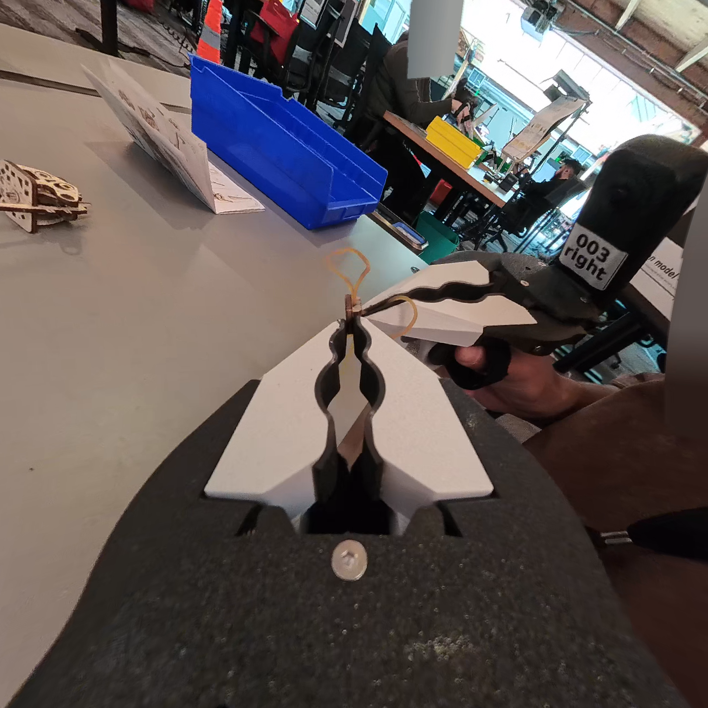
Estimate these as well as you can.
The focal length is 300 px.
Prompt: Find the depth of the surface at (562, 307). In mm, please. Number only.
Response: 183

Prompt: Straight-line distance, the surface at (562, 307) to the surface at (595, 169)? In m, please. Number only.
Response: 5.807

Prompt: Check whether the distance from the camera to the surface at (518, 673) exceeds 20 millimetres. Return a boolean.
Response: true

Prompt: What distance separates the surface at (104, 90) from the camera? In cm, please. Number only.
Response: 32.5

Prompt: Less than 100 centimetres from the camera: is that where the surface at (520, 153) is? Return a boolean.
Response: false

